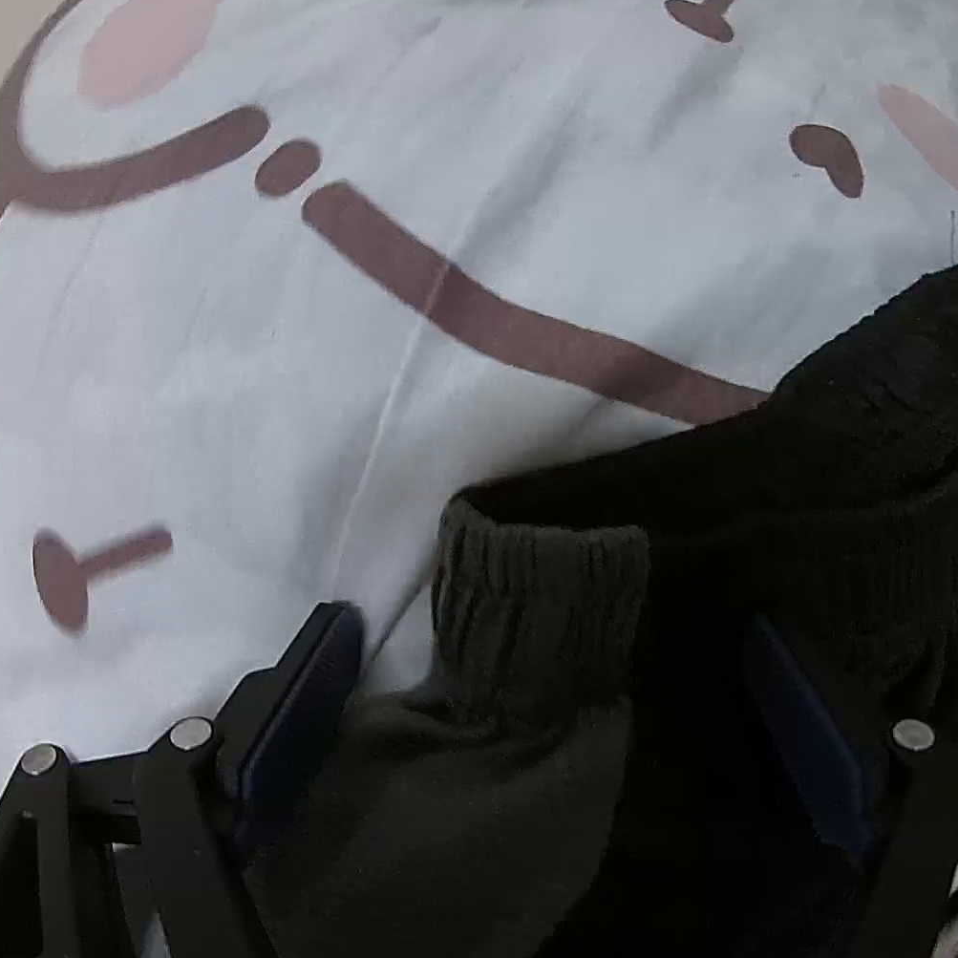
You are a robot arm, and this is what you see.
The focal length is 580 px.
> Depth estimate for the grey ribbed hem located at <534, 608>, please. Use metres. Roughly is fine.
0.10 metres
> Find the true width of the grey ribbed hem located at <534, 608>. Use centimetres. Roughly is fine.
4 centimetres
